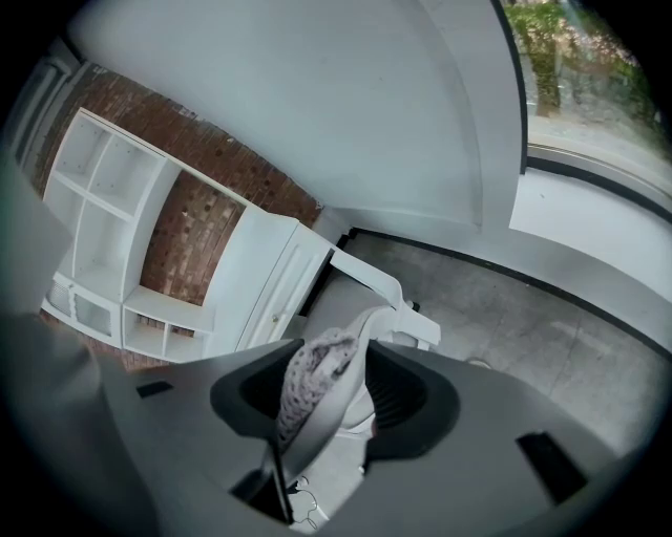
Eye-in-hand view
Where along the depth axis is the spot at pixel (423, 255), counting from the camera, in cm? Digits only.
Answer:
87.4
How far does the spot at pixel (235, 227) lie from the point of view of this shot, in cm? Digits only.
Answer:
81.4
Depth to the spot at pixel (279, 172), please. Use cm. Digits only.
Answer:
91.6
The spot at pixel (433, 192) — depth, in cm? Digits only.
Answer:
44.1
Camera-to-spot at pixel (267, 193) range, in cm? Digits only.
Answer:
92.1
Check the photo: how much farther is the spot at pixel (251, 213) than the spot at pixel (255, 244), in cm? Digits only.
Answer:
19.2
